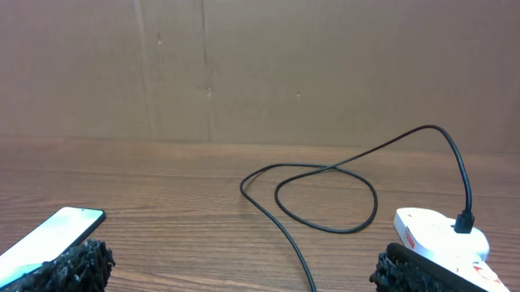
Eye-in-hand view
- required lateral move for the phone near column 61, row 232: left
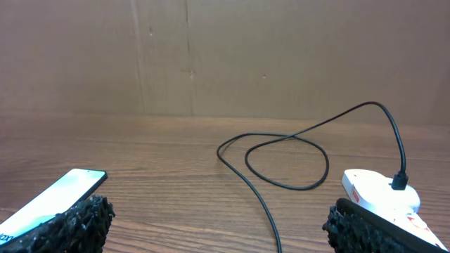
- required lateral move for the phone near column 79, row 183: left
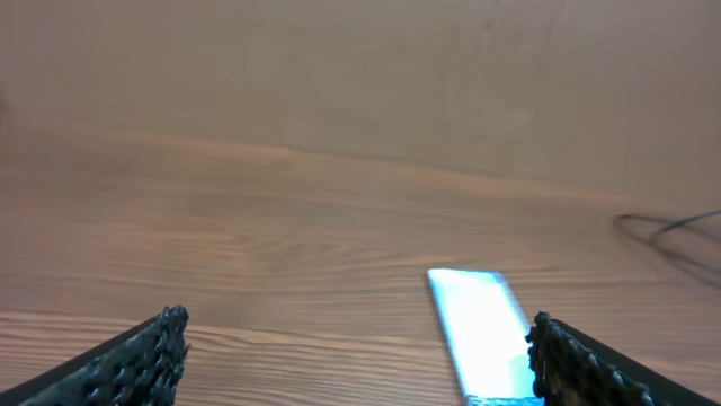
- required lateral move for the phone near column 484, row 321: right
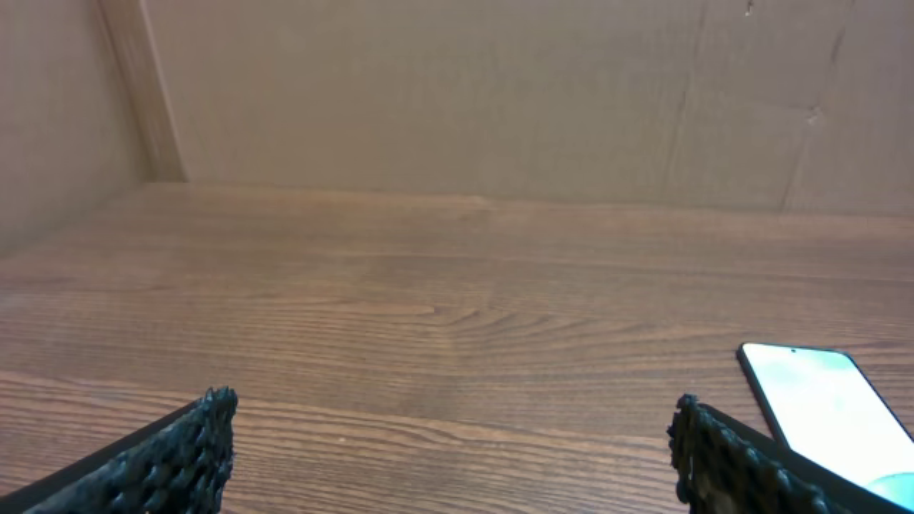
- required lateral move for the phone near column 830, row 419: right
